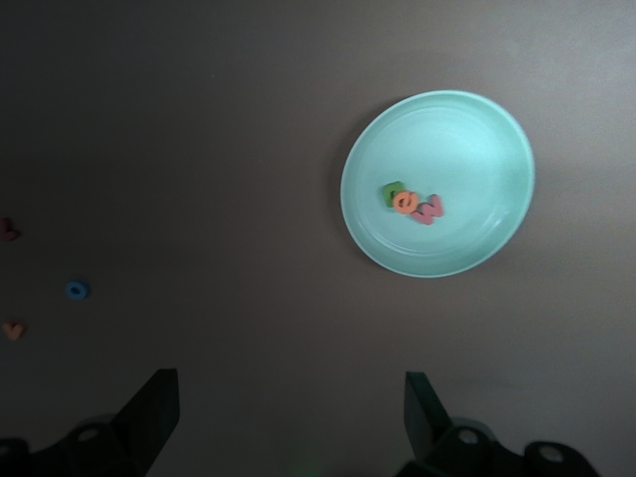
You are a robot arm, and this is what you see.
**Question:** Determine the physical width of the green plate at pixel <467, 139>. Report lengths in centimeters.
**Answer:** 20.0 centimetres.

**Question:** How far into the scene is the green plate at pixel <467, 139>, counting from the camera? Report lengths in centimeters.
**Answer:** 39.5 centimetres.

